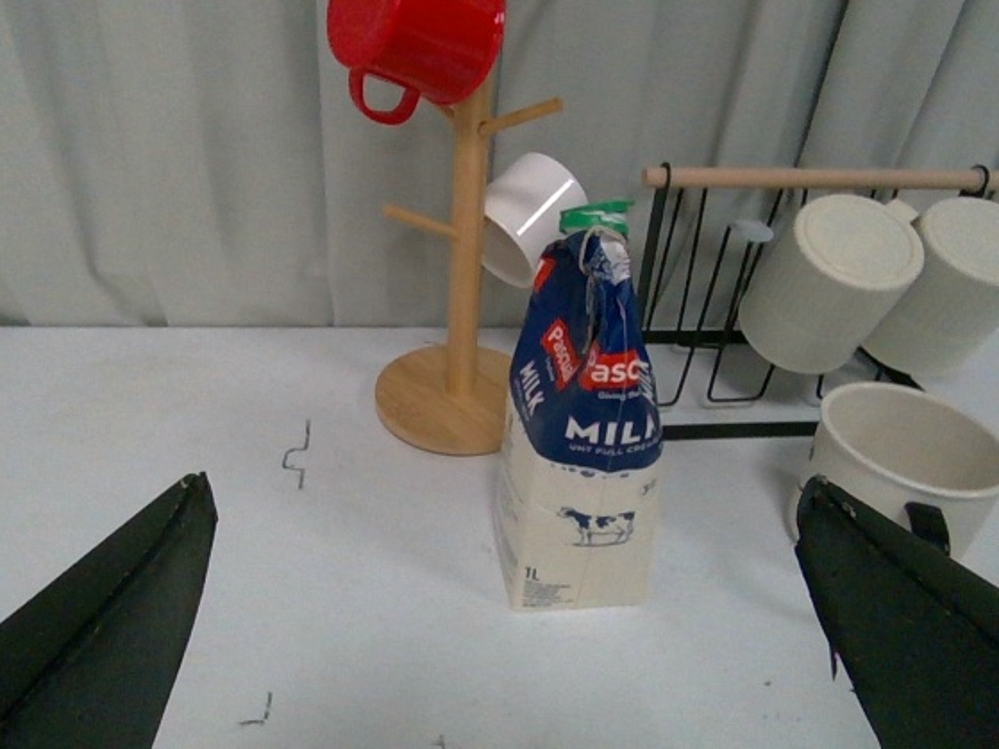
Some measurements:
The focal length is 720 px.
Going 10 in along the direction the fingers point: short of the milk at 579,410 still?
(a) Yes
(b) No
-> (b)
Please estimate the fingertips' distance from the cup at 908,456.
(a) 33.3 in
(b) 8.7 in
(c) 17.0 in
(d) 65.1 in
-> (c)
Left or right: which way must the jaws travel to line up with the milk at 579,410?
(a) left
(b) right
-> (b)
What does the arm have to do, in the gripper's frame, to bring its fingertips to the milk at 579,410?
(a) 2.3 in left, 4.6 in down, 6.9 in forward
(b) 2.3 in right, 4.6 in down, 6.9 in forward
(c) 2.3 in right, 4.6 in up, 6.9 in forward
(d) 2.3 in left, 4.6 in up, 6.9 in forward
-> (b)
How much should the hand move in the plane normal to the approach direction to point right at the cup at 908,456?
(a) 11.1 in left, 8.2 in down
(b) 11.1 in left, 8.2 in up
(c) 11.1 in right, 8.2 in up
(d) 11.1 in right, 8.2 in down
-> (d)
